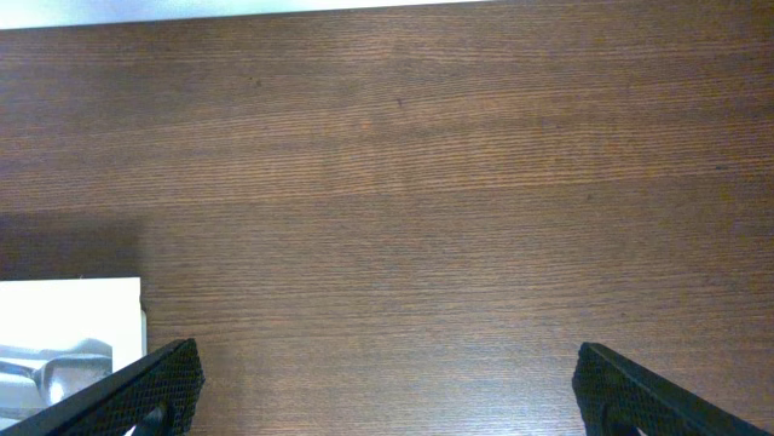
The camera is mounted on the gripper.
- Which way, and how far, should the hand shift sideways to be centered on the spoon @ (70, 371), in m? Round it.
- left: 0.23 m
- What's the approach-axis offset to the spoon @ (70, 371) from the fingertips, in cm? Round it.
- about 14 cm
